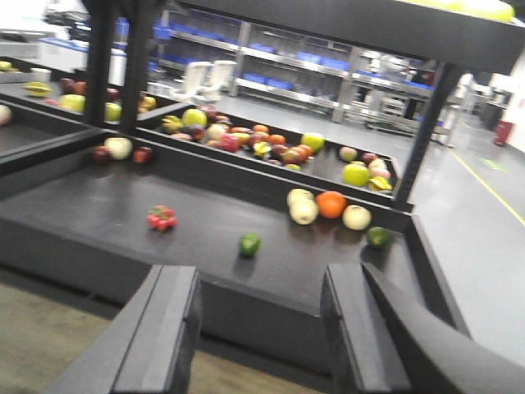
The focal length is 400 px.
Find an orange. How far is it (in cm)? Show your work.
Pixel: (330, 201)
Endpoints: (328, 190), (335, 217)
Size in pixels = sqrt((335 - 328)**2 + (217 - 190)**2) = 28 px
Actual size ~ 9.1 cm
Depth = focal length * actual size / size in pixels = 400 * 9.1 / 28 = 130.0 cm
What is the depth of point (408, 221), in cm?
134.6
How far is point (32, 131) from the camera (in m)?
1.503
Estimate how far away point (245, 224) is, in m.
1.163
